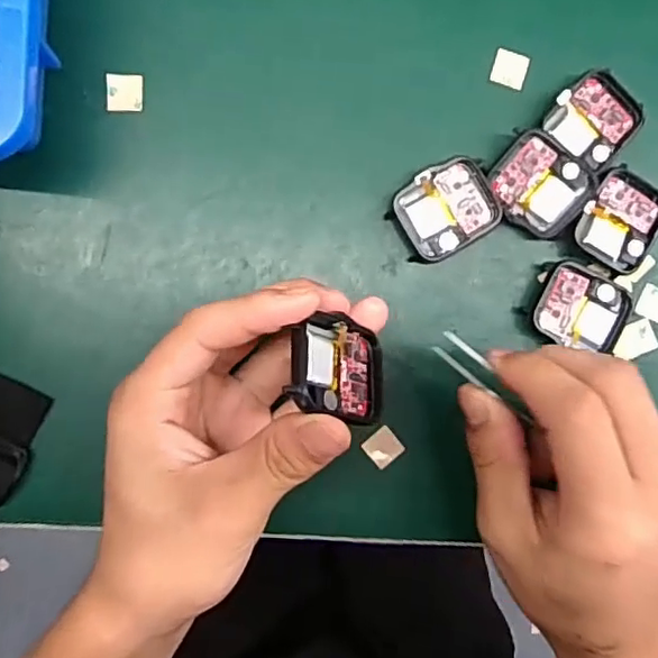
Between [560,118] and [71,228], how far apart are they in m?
0.228

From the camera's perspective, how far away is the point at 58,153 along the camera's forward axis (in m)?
0.291

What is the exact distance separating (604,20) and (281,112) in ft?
0.521

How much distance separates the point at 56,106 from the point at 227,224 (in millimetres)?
89

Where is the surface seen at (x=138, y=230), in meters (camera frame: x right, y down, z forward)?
(-0.086, -0.044, 0.298)

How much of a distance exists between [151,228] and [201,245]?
24 millimetres

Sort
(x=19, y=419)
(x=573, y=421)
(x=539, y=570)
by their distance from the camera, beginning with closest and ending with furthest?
(x=573, y=421)
(x=539, y=570)
(x=19, y=419)

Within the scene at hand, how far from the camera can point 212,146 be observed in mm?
299

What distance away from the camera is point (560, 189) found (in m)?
0.300

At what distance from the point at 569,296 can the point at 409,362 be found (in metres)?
0.080

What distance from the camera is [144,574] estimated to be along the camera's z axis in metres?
0.235

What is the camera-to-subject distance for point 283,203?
30.2 cm

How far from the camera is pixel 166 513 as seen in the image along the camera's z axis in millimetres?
231

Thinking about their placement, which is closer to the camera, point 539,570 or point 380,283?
point 539,570

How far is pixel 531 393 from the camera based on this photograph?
0.233 metres

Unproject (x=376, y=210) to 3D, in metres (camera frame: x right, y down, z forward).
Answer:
(0.022, -0.055, 0.306)

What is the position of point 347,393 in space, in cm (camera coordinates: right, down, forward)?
(0.7, 2.3, 24.0)

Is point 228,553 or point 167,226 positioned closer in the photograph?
point 228,553

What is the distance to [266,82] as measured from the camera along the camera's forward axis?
0.302m

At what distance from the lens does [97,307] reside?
294 mm

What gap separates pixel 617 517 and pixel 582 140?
0.571 feet

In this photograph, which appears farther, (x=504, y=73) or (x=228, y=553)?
(x=504, y=73)

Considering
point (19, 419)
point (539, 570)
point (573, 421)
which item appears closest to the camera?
point (573, 421)
